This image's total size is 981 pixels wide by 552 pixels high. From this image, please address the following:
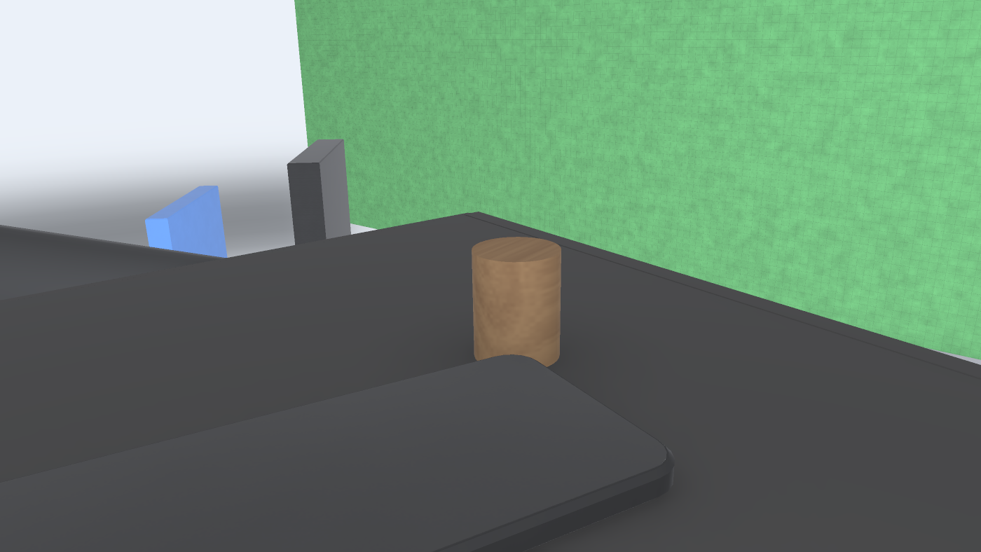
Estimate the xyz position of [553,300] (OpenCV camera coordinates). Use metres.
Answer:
(0.020, 0.008, 0.239)

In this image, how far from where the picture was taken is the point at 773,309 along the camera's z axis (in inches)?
11.34

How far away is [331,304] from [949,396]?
21.6 centimetres

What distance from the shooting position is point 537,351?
0.240 metres

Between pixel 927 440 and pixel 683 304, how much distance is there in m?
0.110

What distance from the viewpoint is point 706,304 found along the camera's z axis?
0.970 ft

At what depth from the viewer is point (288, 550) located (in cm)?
14.7

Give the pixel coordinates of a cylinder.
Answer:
(516, 298)

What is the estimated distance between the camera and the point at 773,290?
3.917 m

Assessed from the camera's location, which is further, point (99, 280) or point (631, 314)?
point (99, 280)

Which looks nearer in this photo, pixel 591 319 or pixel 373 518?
pixel 373 518

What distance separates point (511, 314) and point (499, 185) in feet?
15.390

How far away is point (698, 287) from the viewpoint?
31.3 centimetres

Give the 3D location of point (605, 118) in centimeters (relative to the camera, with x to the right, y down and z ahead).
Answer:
(65.1, -89.4, 427.9)

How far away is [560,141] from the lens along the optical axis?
4508mm

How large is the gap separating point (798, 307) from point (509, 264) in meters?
3.956

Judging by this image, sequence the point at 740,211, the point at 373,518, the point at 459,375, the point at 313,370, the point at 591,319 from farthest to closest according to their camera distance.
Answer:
the point at 740,211, the point at 591,319, the point at 313,370, the point at 459,375, the point at 373,518

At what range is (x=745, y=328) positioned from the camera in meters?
0.271
